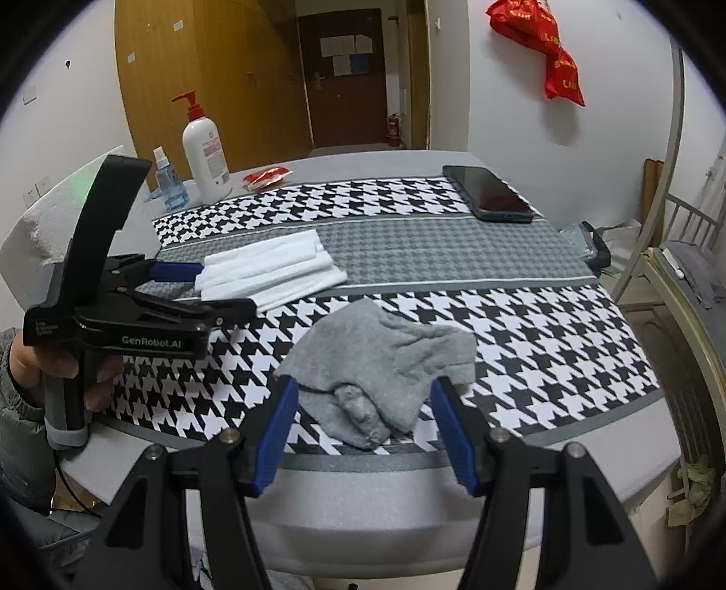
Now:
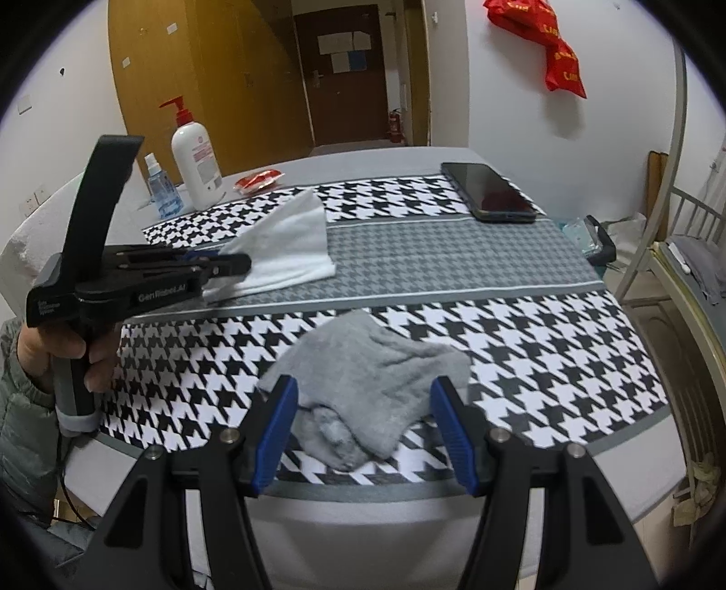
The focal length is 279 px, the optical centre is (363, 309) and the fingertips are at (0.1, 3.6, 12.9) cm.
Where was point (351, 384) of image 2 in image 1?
[371, 364]
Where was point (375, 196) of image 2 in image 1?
[381, 195]
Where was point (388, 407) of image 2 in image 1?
[404, 385]
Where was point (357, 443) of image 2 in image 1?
[381, 418]
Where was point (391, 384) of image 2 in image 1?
[405, 363]
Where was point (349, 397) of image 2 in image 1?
[371, 375]
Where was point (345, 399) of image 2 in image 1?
[369, 376]
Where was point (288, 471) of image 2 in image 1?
[306, 444]
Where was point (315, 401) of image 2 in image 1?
[338, 381]
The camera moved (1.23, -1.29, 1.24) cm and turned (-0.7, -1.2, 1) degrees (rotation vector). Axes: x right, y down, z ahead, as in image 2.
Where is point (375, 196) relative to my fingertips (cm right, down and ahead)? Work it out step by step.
Match in image 1: (381, 195)
Lens distortion: small
With the camera's turn undone = (381, 195) rotated by (0.7, 1.2, -1) degrees = (385, 190)
Shift in x = 385 - 375 = 10 px
Pixels from centre = 385 - 363 = 22 px
Depth = (focal length * move right - pixels from centre * move ahead) / shift = (279 * 1.23 - 22 * 1.24) / 10 = (343.17 - 27.28) / 10 = 315.89 / 10 = 31.6 cm
Right of the camera ≈ 1.4 cm
Down from the camera ≈ -13.5 cm
From the fingertips = (right, down, depth) - fingertips = (1.4, -13.5, 31.6) - (0.1, 3.6, 12.9) = (1.3, -17.1, 18.7) cm
Would the fingertips close on that exact spot? no
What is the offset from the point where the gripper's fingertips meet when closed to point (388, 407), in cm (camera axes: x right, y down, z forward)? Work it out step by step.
Match in image 1: (404, 385)
Lens distortion: too large to triangulate
Depth ≈ 13.1 cm
Right of the camera ≈ 1.2 cm
Down from the camera ≈ 4.8 cm
From the fingertips = (right, down, depth) - fingertips = (1.2, 4.8, 13.1) - (0.1, 3.6, 12.9) = (1.1, 1.2, 0.2) cm
Would the fingertips close on that exact spot? maybe
